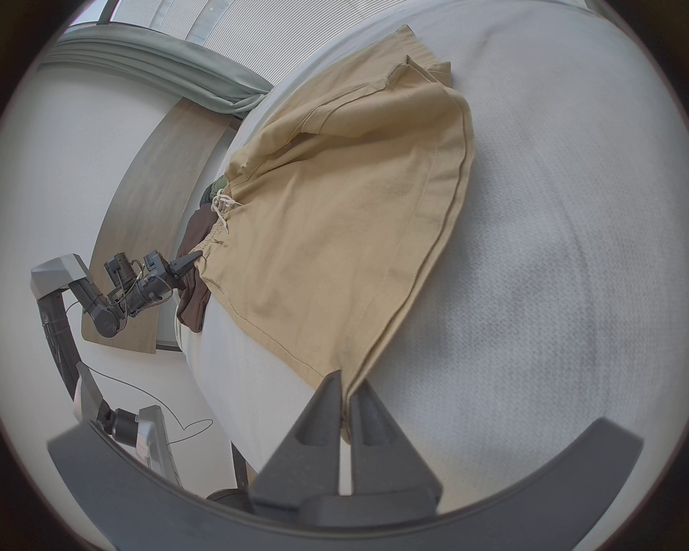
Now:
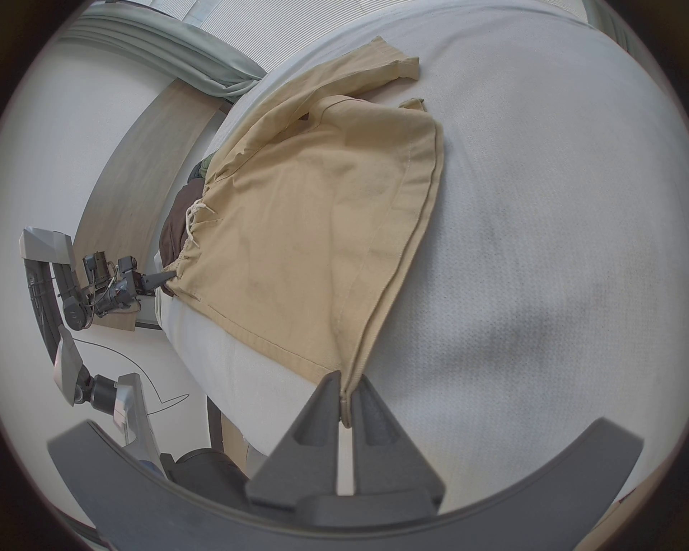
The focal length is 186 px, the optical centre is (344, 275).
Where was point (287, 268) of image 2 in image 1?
[316, 354]
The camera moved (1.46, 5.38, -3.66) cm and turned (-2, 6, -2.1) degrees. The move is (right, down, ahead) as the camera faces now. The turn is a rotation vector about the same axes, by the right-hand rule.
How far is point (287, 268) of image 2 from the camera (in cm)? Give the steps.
Same point in image 1: (316, 354)
Lens distortion: small
Without the rotation = (316, 354) rotated by (2, -6, 2.1) degrees = (293, 347)
Shift in y = 347 − 268 = 79 px
Pixels from centre = 347 − 275 = 72 px
Depth = (focal length × move down − pixels from centre × move ahead) / shift = (186 × 5.38 − 72 × (-3.66)) / 79 = (1000.68 − (-263.52)) / 79 = 1264.2 / 79 = 16.0 cm
